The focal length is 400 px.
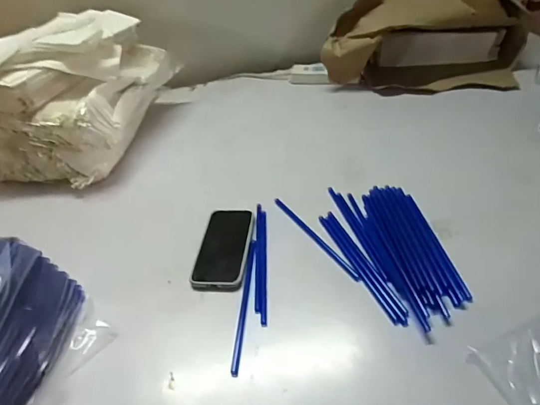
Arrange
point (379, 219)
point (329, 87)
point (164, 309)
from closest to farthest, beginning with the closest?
point (164, 309) < point (379, 219) < point (329, 87)

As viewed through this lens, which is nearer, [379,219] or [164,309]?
[164,309]

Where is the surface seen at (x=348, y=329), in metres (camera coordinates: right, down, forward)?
(0.100, 0.163, 0.513)

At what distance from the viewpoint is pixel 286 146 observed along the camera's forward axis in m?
0.837

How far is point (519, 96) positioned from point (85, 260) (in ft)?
3.217

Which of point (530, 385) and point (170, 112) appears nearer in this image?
point (530, 385)

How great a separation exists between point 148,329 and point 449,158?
0.603m

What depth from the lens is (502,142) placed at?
0.775 meters

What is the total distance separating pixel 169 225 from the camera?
677mm

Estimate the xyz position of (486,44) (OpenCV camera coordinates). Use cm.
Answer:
(57.7, -42.0, 106.2)

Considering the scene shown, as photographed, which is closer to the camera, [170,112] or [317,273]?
[317,273]

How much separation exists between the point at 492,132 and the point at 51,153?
0.883 metres

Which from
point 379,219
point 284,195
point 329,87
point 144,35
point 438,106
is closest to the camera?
point 379,219

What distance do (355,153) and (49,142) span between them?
1.955 ft

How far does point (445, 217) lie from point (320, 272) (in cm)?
23.9

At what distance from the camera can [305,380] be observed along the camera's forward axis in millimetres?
465

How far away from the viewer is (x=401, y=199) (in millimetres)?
673

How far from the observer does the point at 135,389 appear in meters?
0.477

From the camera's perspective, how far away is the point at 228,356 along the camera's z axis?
494 mm

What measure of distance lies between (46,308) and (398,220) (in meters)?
0.516

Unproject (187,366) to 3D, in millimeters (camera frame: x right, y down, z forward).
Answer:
(-101, 203, 493)

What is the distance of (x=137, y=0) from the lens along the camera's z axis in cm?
151.9

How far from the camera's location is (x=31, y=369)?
0.479 metres
